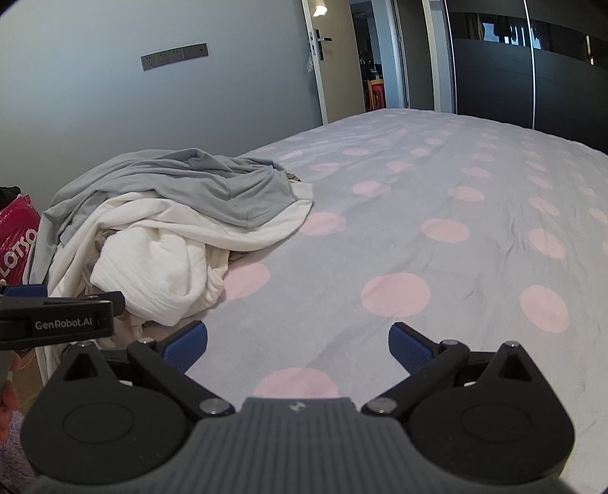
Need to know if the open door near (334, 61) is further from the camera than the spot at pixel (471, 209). yes
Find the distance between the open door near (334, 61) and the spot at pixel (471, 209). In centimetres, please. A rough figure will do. 199 cm
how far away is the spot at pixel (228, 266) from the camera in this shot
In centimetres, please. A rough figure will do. 37 cm
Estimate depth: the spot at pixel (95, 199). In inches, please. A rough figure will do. 13 in
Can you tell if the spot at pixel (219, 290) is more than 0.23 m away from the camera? yes
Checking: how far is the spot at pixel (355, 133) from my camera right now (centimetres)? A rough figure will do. 94 cm
